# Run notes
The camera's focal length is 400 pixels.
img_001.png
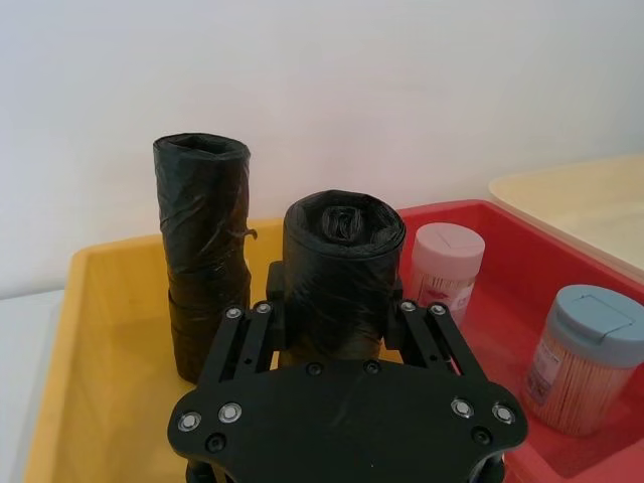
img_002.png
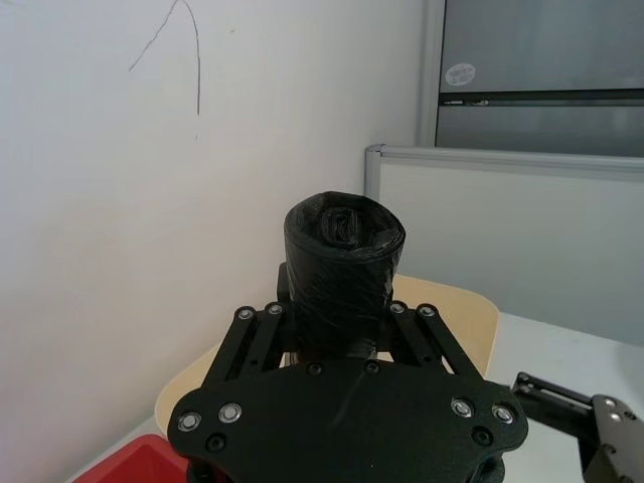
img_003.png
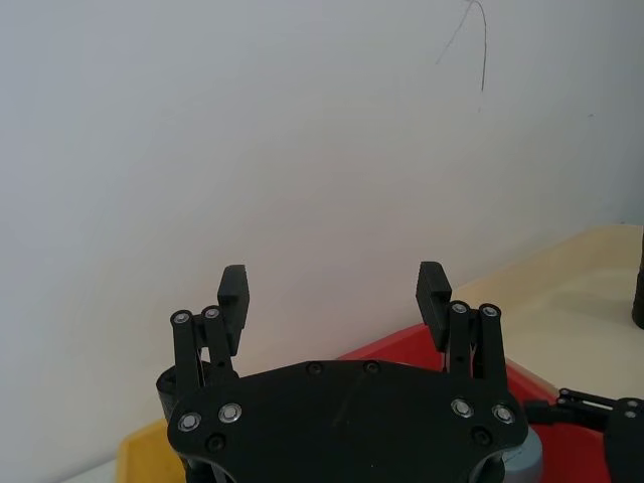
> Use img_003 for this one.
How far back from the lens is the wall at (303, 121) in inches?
Approximately 17.1 inches
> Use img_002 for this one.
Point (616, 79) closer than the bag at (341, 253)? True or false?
False
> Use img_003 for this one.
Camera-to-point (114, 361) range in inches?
Approximately 16.4 inches
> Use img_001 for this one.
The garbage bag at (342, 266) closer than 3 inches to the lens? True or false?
False
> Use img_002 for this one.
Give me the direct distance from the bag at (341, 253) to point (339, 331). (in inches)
Approximately 1.3 inches
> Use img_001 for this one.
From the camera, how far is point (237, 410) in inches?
Approximately 4.1 inches
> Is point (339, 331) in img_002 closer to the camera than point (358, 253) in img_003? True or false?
True
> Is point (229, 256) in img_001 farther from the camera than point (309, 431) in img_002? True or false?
True
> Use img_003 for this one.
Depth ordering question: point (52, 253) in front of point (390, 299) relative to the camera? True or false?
True
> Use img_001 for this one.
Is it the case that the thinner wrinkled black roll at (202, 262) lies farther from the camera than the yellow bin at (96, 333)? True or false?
False
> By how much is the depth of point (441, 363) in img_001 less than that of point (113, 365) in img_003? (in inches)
11.2 inches
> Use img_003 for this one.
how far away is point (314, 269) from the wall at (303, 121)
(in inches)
Approximately 6.9 inches
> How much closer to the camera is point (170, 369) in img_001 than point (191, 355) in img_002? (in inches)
7.7 inches
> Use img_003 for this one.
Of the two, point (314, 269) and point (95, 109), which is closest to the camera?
Point (95, 109)
